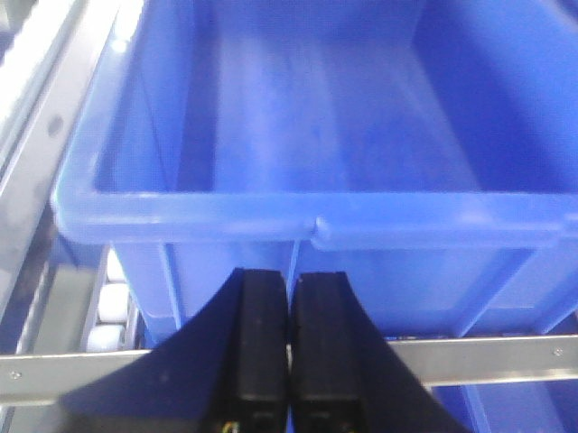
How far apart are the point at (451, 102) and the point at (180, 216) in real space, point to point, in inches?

16.6 in

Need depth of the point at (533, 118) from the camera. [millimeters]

379 mm

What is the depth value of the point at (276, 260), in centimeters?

24.1 cm

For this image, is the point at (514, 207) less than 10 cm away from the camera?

nope

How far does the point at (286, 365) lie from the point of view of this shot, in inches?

3.4 in

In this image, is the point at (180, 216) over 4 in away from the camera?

yep

